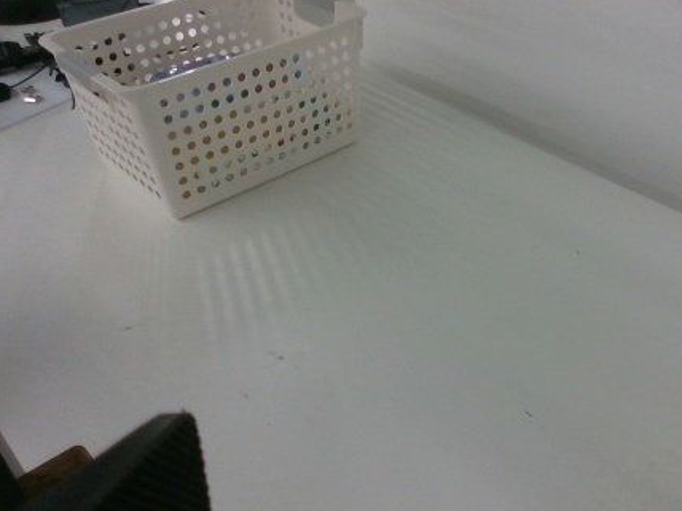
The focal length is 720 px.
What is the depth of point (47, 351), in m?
0.563
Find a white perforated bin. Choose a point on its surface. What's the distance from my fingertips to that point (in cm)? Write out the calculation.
Where the fingertips would meet: pixel (475, 476), depth ≈ 11.9 cm
White perforated bin: pixel (209, 129), depth ≈ 66.9 cm
Ahead = object depth - fingertip depth = 66.9 - 11.9 = 55.0 cm
Right of the fingertips ≈ -21.2 cm
Down from the fingertips ≈ -17.3 cm
Distance = √(ahead² + right² + down²) = √(55.0² + (-21.2)² + (-17.3)²) = 61.4 cm
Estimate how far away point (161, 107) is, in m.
0.619
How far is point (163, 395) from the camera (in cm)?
52.7
